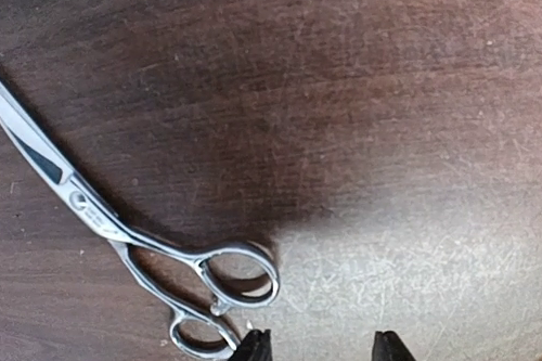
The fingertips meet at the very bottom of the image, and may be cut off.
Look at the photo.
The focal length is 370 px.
If I'm the end effector, what's the offset to the scissors at pixel 33,143 from my fingertips? In centimeters, please.
left 10.5 cm, up 4.9 cm, forward 3.4 cm

